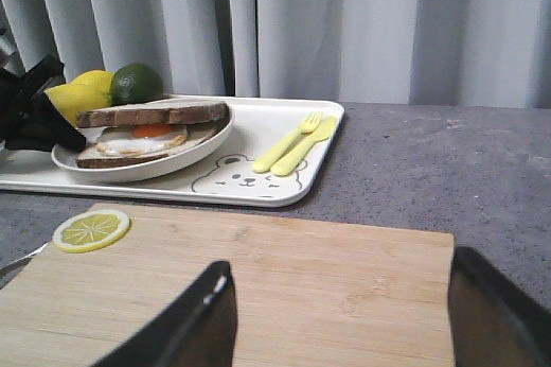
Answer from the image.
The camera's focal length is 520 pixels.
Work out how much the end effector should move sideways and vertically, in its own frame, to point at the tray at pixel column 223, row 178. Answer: Move the gripper 12.5 centimetres left and 15.0 centimetres down.
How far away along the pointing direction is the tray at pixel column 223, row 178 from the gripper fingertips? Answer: Approximately 40.5 centimetres.
